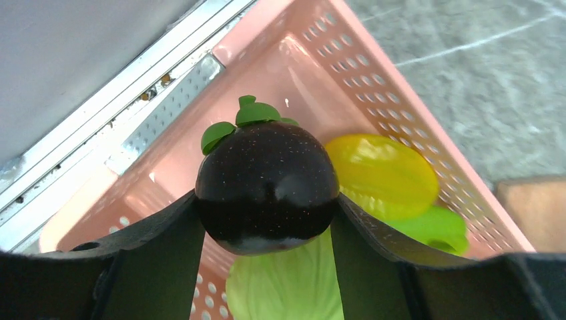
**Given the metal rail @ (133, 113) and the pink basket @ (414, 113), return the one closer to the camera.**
the pink basket

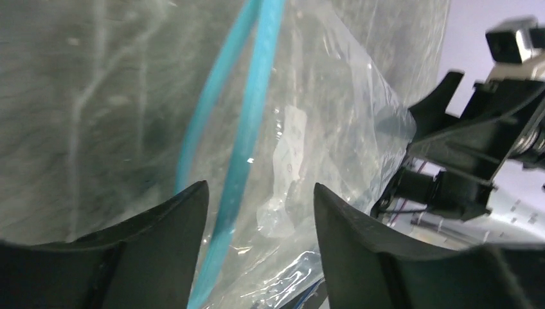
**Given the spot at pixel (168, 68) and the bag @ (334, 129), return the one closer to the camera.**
the spot at pixel (168, 68)

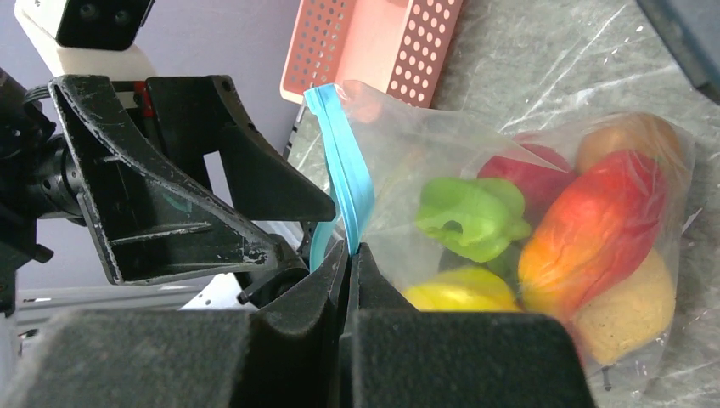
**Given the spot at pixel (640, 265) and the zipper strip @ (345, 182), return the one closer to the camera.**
the zipper strip @ (345, 182)

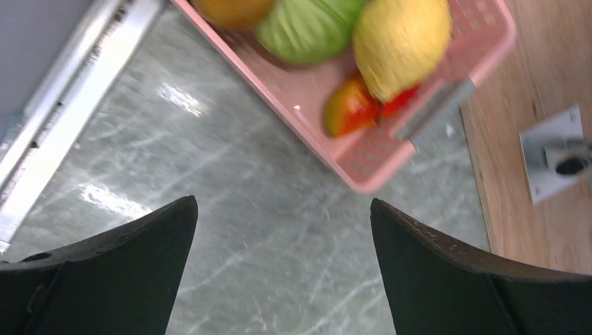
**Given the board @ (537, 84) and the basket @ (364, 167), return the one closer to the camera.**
the basket

